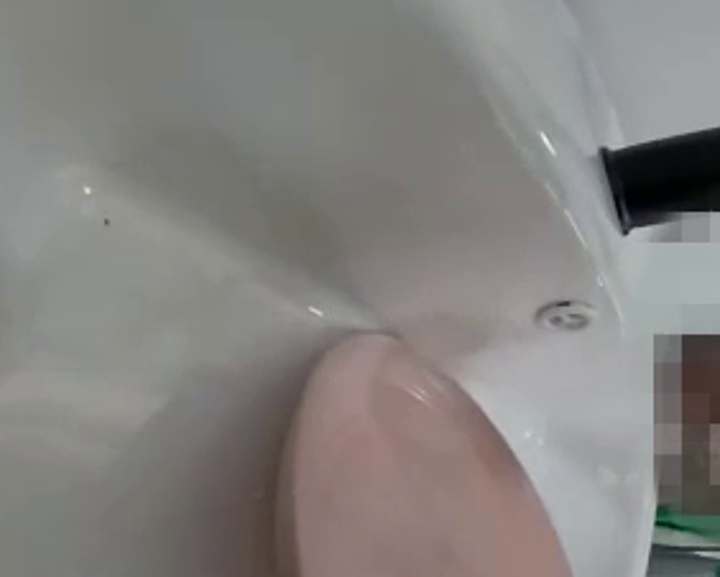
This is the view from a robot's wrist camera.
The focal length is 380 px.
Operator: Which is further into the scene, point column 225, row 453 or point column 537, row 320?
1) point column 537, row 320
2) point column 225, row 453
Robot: 1
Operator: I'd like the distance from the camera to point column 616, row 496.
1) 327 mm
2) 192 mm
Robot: 1
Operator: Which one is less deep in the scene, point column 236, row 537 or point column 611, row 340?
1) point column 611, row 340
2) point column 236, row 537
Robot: 2
